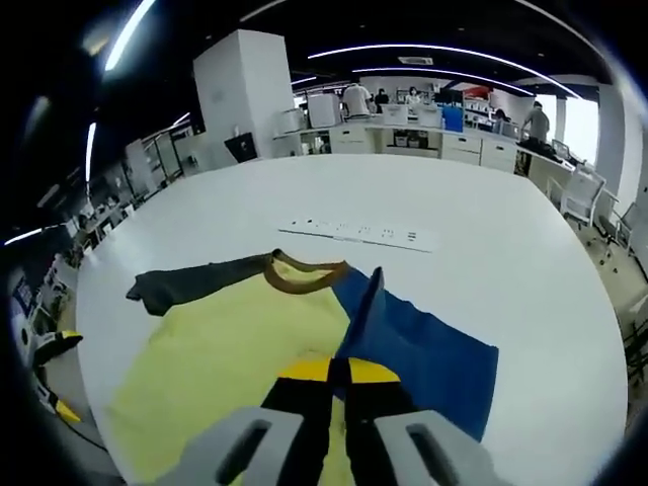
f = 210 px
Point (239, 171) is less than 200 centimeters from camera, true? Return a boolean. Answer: True
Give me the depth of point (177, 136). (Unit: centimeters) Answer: 393.8 centimeters or so.
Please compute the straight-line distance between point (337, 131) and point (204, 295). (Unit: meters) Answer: I get 2.180 meters.
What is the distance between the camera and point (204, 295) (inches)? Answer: 11.8 inches.
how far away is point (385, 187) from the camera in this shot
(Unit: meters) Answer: About 0.526 meters from the camera.
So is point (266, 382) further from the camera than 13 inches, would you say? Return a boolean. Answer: False
